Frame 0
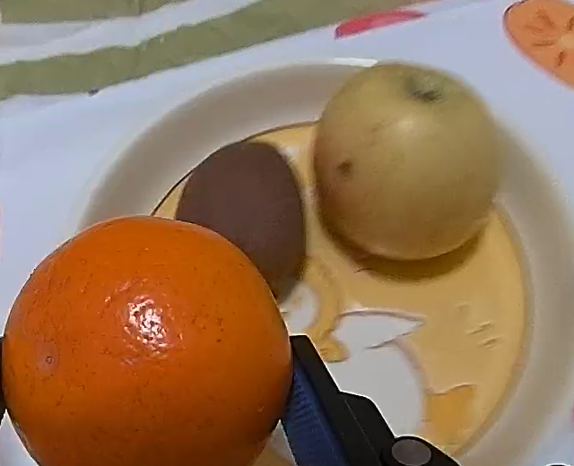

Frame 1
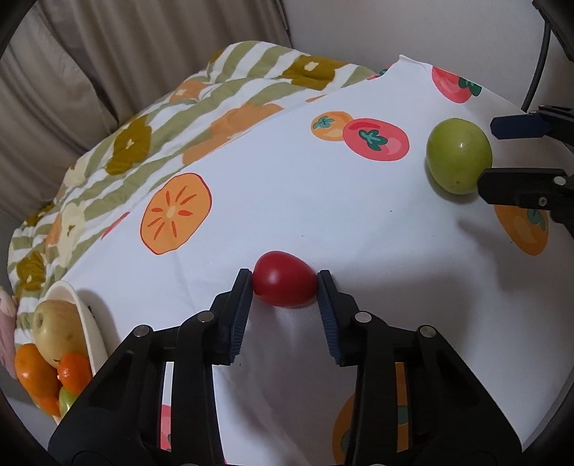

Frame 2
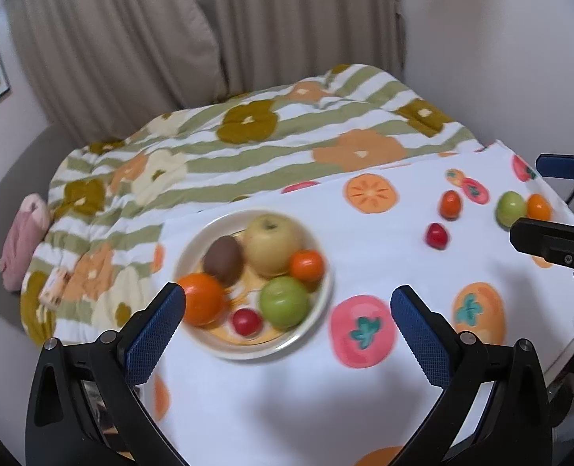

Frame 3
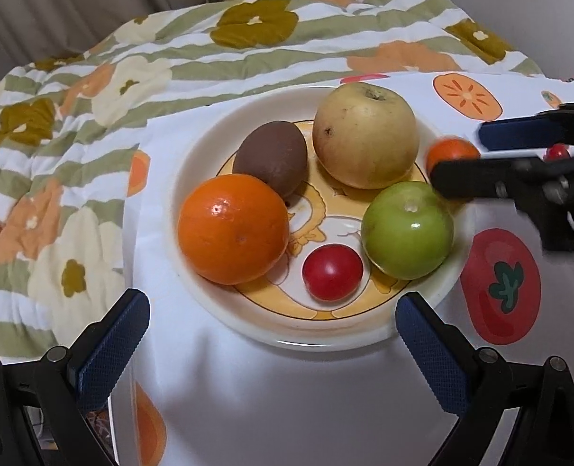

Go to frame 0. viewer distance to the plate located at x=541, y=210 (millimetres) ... 205
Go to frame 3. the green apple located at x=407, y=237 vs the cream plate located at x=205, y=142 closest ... green apple
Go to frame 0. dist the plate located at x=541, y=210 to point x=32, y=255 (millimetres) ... 218
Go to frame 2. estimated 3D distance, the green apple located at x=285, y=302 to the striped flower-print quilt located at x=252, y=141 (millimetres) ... 724
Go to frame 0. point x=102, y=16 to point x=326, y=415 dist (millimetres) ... 644
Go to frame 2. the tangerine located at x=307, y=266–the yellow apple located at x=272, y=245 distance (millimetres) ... 43
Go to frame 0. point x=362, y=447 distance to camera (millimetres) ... 83
